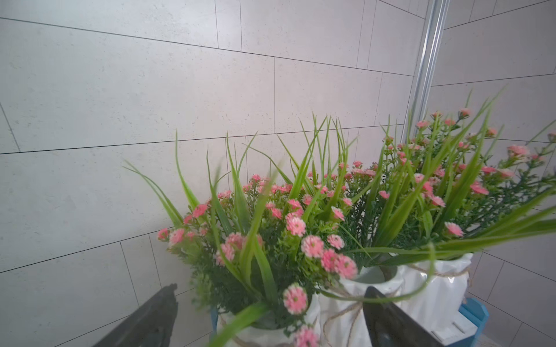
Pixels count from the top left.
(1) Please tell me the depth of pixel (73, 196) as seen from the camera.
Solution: Close to 24.9 centimetres.
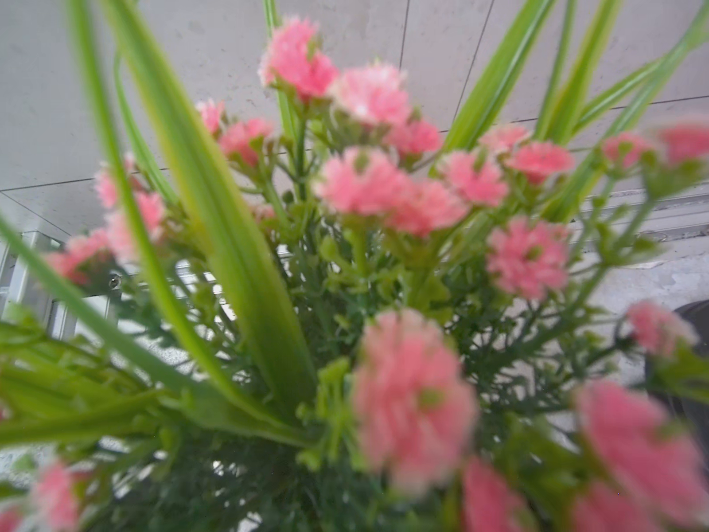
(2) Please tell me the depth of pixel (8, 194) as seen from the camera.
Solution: Close to 19.5 centimetres.
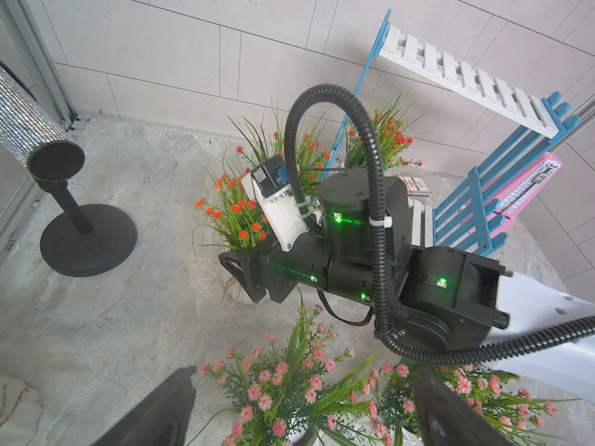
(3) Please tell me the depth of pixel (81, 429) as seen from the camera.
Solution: Close to 26.8 centimetres.
